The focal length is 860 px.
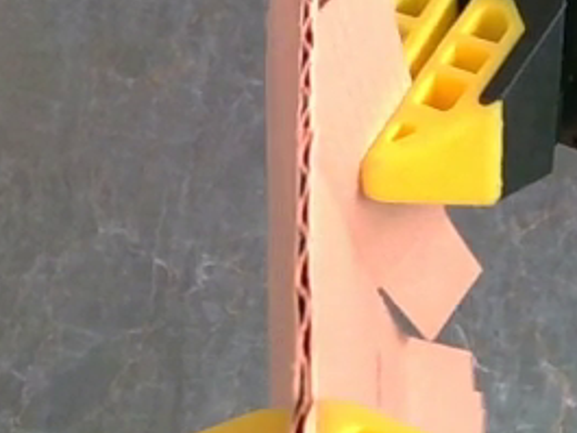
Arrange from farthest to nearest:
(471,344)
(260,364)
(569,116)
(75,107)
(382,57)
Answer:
(75,107) > (471,344) > (260,364) > (569,116) > (382,57)

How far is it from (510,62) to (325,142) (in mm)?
58

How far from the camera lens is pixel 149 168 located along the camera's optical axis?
623 millimetres

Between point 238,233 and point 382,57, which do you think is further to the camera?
point 238,233

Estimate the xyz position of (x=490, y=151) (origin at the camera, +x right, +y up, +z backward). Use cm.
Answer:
(5.3, 1.7, -22.4)

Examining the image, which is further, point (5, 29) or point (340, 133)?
point (5, 29)

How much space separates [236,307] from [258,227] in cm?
6.8

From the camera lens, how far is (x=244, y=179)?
0.635 m

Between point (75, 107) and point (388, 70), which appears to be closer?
point (388, 70)

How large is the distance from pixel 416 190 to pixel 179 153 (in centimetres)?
42.6

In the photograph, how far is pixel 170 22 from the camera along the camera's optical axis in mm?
725

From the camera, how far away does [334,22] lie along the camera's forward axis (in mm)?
181

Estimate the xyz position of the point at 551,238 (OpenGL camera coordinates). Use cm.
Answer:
(20.1, -1.6, -65.8)

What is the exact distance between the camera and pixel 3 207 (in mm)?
579

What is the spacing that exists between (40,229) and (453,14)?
1.310 feet

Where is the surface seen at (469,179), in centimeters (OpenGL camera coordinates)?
(4.8, 1.0, -22.9)

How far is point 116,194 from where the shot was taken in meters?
0.604

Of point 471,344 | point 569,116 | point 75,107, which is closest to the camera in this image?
point 569,116

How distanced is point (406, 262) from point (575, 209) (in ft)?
1.433

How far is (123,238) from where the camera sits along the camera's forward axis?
1.915ft

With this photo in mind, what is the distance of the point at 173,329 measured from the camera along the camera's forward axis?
21.67 inches

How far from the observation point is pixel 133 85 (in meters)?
0.671

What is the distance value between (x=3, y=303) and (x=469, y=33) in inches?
15.45
